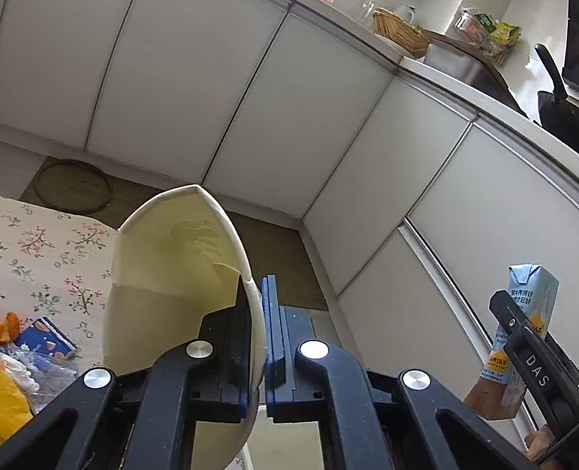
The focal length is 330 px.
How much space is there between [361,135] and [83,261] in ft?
2.941

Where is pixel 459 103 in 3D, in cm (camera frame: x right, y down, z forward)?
(43.3, -31.5, 69.2)

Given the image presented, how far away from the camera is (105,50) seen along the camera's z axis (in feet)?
2.181

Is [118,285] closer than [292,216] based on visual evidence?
Yes

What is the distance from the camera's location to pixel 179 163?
95.6 cm

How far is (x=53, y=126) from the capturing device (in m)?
0.753

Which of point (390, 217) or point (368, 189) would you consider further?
point (368, 189)

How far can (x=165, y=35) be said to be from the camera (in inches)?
27.22

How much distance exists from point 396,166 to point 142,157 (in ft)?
2.458

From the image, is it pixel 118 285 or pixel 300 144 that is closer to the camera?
pixel 118 285

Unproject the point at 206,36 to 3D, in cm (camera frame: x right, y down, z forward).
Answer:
(-20.9, -51.9, 72.4)

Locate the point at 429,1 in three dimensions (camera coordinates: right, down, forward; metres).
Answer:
(0.707, -1.083, 1.164)

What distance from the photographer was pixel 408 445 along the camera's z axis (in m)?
0.057

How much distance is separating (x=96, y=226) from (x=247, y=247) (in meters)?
0.635

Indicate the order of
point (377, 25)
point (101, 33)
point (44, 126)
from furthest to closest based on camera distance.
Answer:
point (377, 25)
point (44, 126)
point (101, 33)

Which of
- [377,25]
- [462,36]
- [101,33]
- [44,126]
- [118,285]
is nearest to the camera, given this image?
[118,285]

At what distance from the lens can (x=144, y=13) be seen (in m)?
0.635

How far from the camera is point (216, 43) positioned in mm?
746

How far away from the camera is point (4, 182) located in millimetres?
663

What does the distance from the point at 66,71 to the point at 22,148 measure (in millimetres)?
339

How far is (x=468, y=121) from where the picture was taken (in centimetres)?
66.3

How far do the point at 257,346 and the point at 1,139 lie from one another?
1175mm

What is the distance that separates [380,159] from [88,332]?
84.9 centimetres
